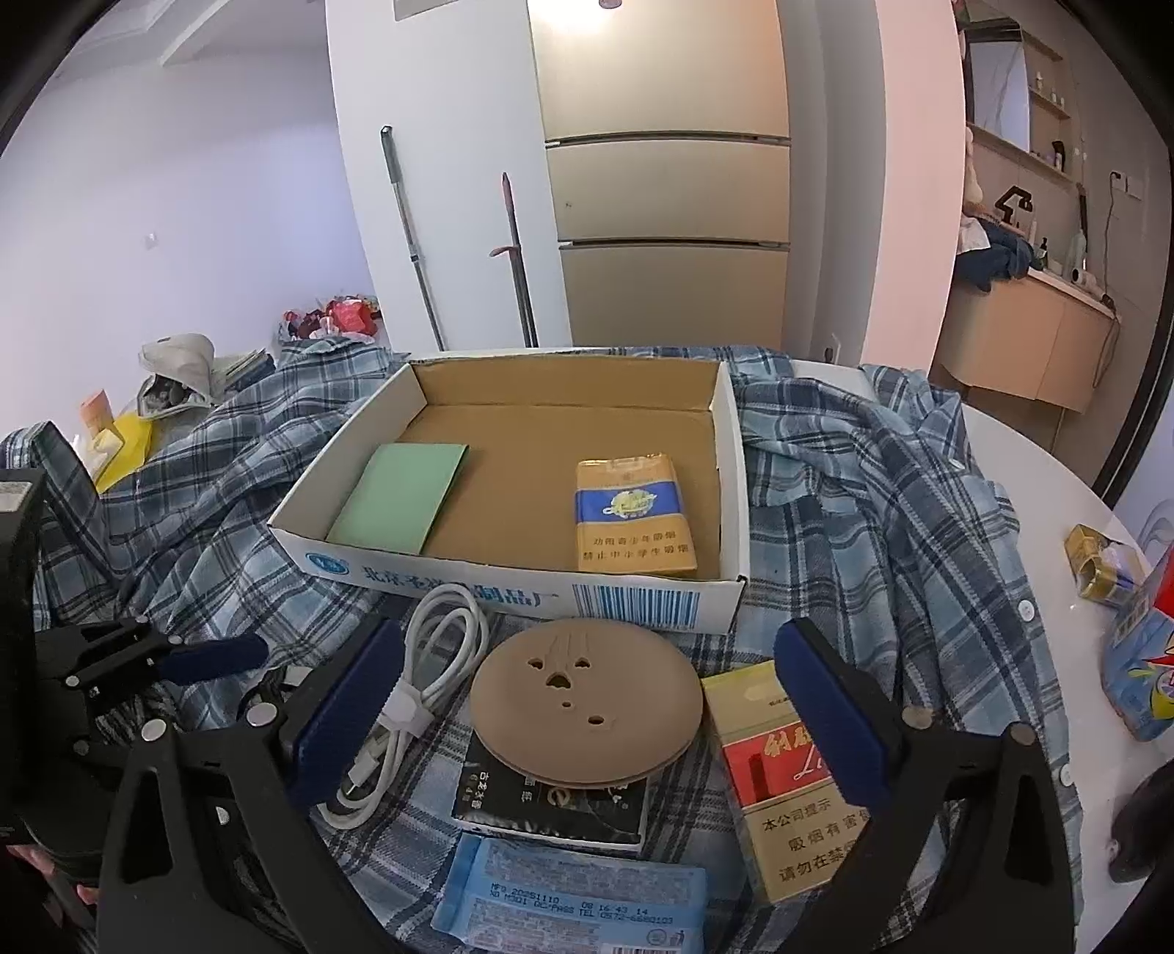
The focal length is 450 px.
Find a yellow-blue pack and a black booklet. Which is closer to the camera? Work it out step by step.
Yellow-blue pack: pixel (629, 508), depth ≈ 21.9 cm
Black booklet: pixel (499, 800), depth ≈ 12.2 cm
Depths: 12.2 < 21.9
Closer: black booklet
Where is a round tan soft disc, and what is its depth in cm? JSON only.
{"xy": [580, 704], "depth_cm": 13.9}
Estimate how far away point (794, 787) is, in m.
0.108
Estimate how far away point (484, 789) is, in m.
0.125
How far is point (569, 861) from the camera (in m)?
0.104
